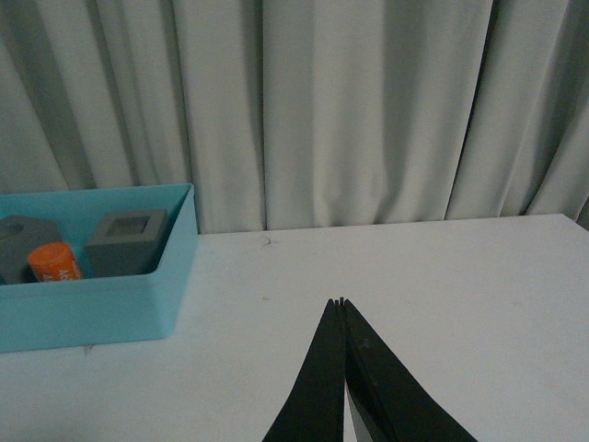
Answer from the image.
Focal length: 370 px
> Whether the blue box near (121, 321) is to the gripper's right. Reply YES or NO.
NO
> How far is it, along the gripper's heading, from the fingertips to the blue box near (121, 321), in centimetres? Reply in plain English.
The gripper's remaining advance to be level with the blue box near (121, 321) is 22.9cm.
